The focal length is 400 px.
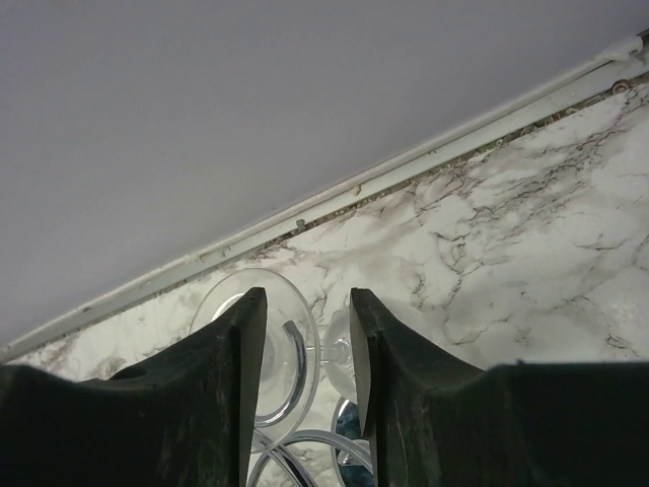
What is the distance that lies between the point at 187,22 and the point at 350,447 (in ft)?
1.159

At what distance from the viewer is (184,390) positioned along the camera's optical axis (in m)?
0.063

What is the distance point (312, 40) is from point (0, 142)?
0.222 meters

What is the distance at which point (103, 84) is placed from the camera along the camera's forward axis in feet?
0.795

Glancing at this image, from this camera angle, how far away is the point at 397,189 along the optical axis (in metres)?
0.394

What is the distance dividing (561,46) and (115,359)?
65.8 centimetres

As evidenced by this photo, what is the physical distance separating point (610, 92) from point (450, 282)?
0.197 m

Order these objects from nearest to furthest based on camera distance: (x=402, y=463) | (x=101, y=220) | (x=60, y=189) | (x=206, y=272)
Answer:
(x=402, y=463) < (x=60, y=189) < (x=101, y=220) < (x=206, y=272)

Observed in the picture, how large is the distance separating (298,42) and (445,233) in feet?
0.675

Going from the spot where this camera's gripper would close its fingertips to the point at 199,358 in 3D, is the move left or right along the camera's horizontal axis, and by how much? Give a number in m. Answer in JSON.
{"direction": "left", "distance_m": 0.019}

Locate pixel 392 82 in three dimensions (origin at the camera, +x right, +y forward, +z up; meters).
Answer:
(0.050, 0.301, 0.123)

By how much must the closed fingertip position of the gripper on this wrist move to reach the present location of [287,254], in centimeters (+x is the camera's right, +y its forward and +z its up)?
(-3.7, 30.2, 0.8)

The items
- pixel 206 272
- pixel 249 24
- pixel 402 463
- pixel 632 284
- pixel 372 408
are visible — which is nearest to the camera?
pixel 402 463

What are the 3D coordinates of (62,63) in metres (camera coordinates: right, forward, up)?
(-0.148, 0.222, 0.102)

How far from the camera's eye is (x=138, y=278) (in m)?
0.589

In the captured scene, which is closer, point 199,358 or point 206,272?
point 199,358

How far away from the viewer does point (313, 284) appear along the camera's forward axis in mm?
427

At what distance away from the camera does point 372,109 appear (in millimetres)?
327

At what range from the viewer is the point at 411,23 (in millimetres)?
251

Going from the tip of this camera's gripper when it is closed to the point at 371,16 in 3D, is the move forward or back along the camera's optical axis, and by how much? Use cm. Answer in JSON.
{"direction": "forward", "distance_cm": 9.0}

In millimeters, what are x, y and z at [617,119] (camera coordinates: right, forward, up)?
(225, 305, 97)

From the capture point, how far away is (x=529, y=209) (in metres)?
0.328

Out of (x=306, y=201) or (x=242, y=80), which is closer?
(x=242, y=80)

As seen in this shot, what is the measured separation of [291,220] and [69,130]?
0.775 ft

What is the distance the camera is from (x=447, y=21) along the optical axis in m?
0.256

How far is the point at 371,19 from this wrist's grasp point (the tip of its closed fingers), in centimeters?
18.4

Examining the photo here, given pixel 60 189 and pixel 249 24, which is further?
pixel 60 189
